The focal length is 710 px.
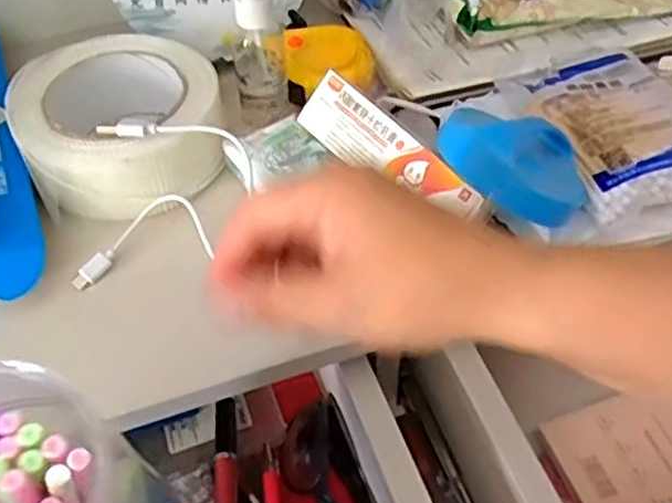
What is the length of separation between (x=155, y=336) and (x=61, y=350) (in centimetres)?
5.5

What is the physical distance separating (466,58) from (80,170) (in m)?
0.284

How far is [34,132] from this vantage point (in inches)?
16.59

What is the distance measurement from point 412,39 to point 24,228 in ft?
0.930

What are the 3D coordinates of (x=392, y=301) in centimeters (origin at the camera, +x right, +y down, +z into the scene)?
(2.0, 1.7, 24.9)

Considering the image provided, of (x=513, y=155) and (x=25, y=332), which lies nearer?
(x=513, y=155)

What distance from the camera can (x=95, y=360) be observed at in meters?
0.437

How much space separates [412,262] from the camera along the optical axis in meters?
0.250

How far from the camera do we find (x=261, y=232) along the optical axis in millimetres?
276

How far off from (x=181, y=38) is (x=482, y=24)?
21.7cm

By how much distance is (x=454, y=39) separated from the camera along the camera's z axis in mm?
526

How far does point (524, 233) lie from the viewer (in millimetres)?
396

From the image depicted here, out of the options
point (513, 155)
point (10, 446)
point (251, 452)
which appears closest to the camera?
point (10, 446)

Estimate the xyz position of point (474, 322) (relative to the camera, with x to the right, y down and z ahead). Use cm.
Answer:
(4.9, 2.5, 25.2)

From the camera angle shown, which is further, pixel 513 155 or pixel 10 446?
pixel 513 155

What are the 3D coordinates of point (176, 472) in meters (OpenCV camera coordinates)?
(-0.103, 0.142, 0.462)

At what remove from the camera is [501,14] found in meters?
0.521

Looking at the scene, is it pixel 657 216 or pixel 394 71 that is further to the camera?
pixel 394 71

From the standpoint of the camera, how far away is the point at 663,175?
0.424 m

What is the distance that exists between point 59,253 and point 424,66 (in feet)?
0.900

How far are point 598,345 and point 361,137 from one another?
218mm

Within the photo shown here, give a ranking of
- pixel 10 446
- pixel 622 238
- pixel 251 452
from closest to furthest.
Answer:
pixel 10 446 → pixel 622 238 → pixel 251 452

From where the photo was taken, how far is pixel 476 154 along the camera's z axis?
0.387 metres
